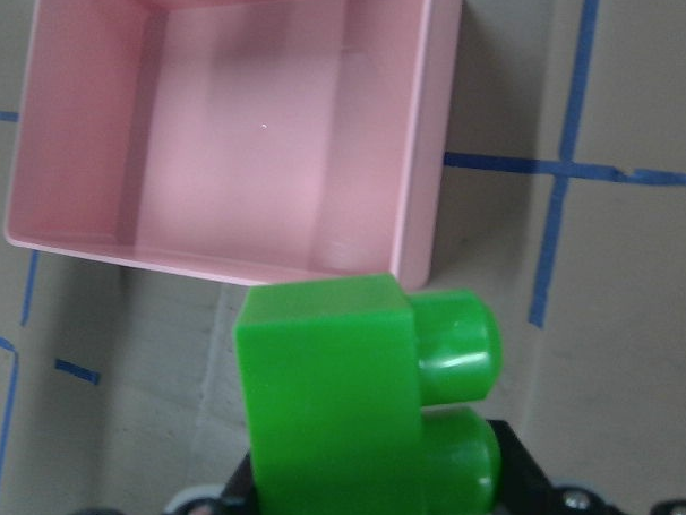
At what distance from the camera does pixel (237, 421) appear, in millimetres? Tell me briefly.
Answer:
The depth of pixel (237, 421) is 434 millimetres.
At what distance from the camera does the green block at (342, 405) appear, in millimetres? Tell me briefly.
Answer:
The depth of the green block at (342, 405) is 118 millimetres.
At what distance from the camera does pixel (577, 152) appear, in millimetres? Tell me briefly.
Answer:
The depth of pixel (577, 152) is 343 millimetres.
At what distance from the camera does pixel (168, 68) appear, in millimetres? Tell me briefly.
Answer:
The depth of pixel (168, 68) is 484 millimetres.
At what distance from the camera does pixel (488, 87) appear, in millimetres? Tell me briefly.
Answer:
The depth of pixel (488, 87) is 369 millimetres.
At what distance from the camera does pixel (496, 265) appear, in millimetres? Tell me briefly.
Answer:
The depth of pixel (496, 265) is 359 millimetres.
